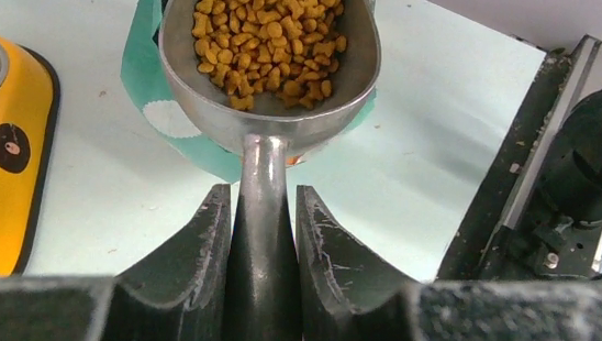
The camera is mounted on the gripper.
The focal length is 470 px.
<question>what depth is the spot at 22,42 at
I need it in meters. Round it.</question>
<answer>0.55 metres</answer>
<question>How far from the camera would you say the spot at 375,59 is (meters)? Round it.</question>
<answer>0.18 metres</answer>
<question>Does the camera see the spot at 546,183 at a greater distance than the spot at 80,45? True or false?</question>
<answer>False</answer>
